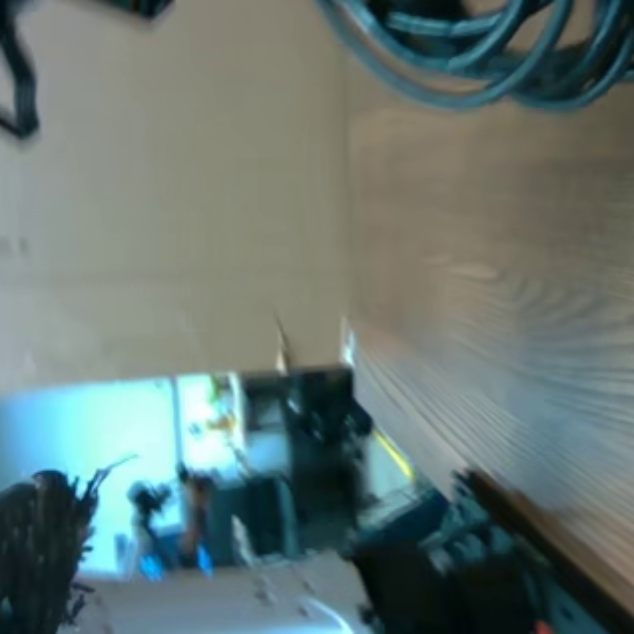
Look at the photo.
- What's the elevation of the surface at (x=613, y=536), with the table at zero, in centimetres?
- Its height is 0.0 centimetres.
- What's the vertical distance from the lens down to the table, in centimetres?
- It's 27.4 centimetres up.
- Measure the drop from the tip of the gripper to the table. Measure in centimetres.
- I'd estimate 24.1 centimetres.
